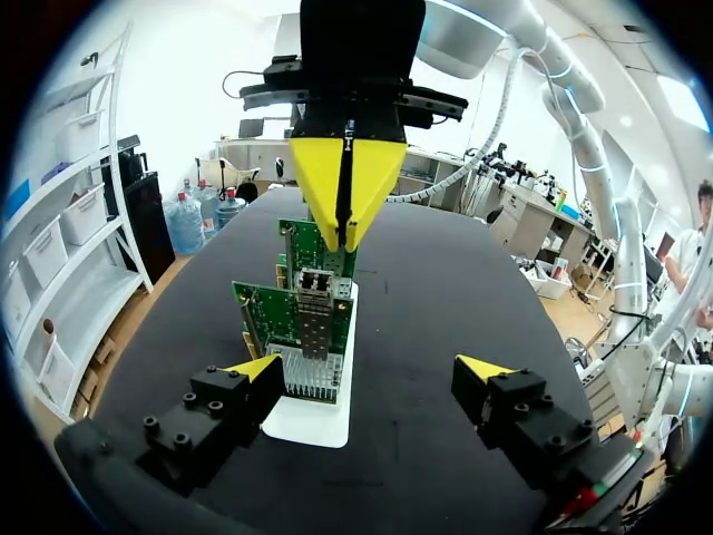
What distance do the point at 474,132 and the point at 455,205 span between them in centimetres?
101.7

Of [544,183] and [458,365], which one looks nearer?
[458,365]

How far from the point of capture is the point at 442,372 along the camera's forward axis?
0.826 feet

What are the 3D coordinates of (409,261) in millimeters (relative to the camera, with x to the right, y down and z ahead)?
(78, -21, 434)

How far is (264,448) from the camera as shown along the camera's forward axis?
151 mm

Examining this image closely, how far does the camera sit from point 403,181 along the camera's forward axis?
275.3 cm

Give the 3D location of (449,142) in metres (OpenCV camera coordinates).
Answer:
(1.006, -1.602, 2.437)

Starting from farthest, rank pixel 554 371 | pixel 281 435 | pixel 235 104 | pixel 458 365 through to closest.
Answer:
pixel 235 104 → pixel 554 371 → pixel 281 435 → pixel 458 365

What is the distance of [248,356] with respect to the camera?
0.747 feet

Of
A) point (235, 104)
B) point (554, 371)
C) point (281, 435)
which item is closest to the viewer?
point (281, 435)

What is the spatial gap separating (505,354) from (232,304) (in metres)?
0.39

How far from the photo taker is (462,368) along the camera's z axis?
0.09m

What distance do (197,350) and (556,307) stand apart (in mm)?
2460

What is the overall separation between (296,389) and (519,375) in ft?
0.52

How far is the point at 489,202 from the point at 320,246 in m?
2.32

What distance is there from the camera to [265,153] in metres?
2.65

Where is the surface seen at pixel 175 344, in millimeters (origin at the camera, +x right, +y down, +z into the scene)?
(-236, 89, 206)

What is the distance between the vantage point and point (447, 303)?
35.4 centimetres

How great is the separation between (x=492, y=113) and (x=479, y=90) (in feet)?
1.10

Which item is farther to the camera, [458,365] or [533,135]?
[533,135]

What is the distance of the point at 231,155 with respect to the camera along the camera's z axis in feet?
7.79

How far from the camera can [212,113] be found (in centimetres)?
169.7

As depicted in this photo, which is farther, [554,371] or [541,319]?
[541,319]
